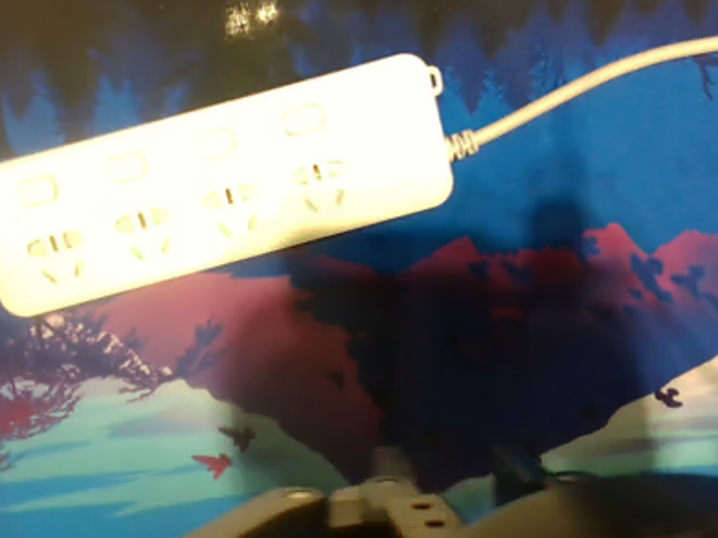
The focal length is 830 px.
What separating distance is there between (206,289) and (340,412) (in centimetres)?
9.6

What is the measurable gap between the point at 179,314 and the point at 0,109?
0.432ft

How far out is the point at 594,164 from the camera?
16.62 inches

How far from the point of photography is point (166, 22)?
390 millimetres

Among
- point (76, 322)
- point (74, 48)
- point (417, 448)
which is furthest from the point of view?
point (417, 448)

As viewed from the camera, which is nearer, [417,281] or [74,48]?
[74,48]

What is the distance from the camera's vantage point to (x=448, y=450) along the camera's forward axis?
17.60 inches

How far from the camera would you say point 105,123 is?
39.8 centimetres

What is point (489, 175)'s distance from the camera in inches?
16.47

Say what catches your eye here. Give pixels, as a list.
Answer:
- power strip (213, 179)

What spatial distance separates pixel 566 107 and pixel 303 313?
0.542 ft

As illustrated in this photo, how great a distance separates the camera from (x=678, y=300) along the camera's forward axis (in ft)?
1.445

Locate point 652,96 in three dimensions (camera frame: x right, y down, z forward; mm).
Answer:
(143, -84, 418)

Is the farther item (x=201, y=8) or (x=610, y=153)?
(x=610, y=153)

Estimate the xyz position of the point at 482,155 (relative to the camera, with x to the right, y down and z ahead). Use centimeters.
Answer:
(6.1, -5.6, 41.6)

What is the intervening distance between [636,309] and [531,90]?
0.126 metres

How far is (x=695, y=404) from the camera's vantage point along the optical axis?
454mm

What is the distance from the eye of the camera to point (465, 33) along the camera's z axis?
0.404 m
